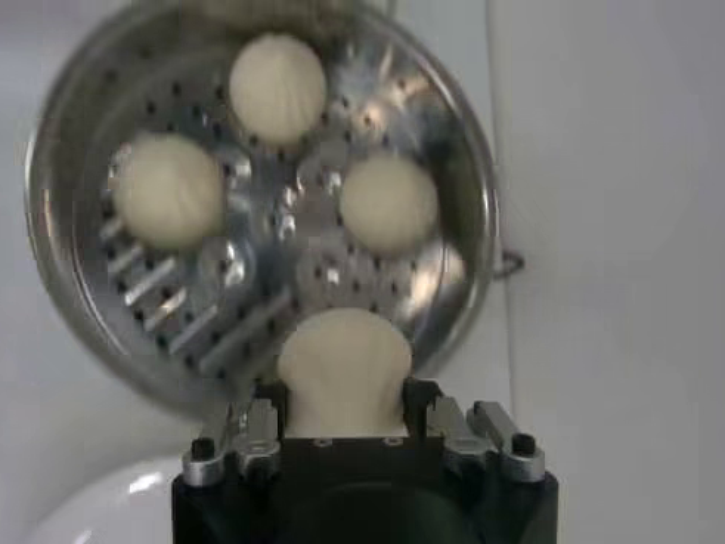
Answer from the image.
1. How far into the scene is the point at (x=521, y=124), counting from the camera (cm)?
about 62.8 cm
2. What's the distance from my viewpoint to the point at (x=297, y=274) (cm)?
about 36.6 cm
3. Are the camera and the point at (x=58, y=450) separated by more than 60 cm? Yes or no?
no
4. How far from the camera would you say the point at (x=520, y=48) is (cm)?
about 65.2 cm
